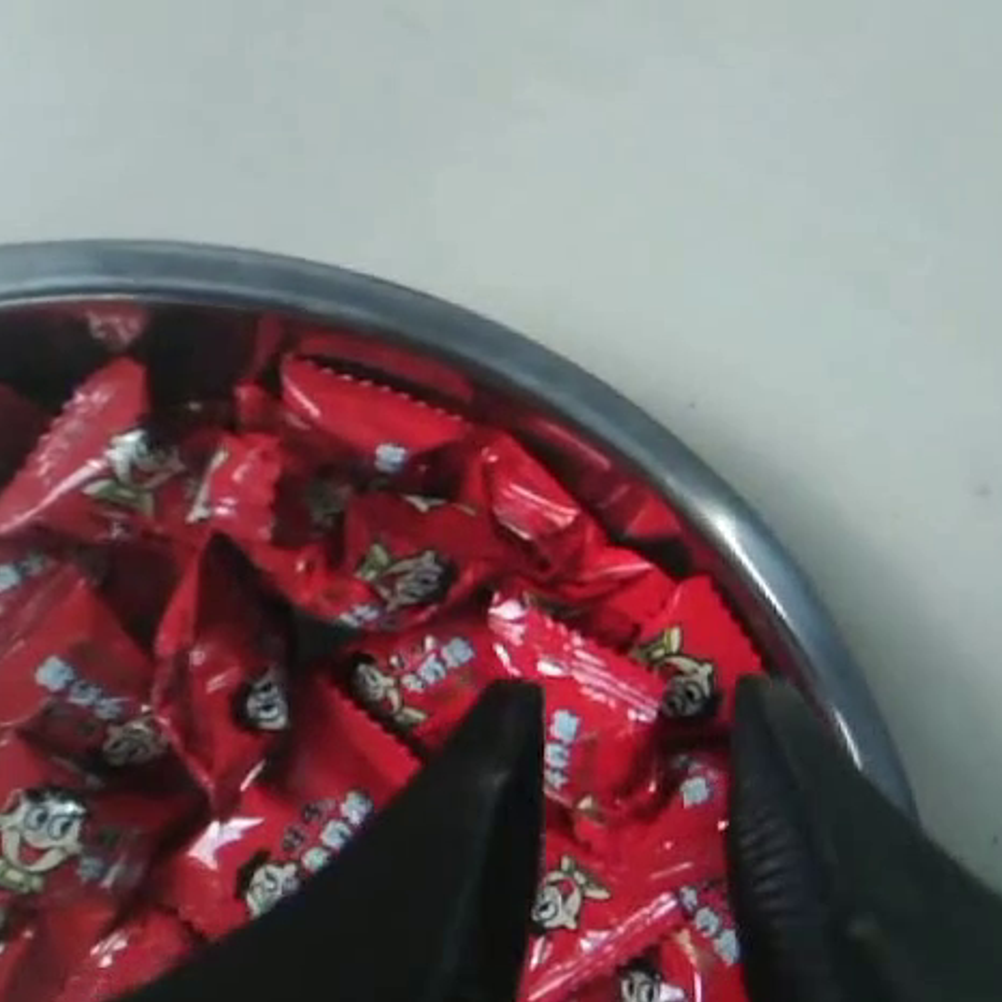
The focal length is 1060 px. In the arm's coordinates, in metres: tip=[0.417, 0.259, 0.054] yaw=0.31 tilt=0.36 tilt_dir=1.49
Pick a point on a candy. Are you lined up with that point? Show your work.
Candy: pixel (609, 721)
Where the gripper would land: (601, 680)
Offset right in the picture ≈ 0.001 m
Offset up in the picture ≈ -0.006 m
Picture right, in the arm's axes = (cos(yaw), sin(yaw)) = (cos(0.31), sin(0.31)) = (0.952, 0.305)
Picture up, in the arm's axes = (-sin(yaw), cos(yaw)) = (-0.305, 0.952)
Move = offset right * picture right + offset up * picture up = 0.001 * (0.952, 0.305) + (-0.006) * (-0.305, 0.952) = (0.003, -0.005) m
Target = tip + move = (0.417, 0.259) + (0.003, -0.005) = (0.420, 0.254) m
Distance to move = sqrt(0.003^2 + (-0.005)^2) = 0.006 m
Lined up (within 0.02 m)? 0.006 < 0.02, so yes
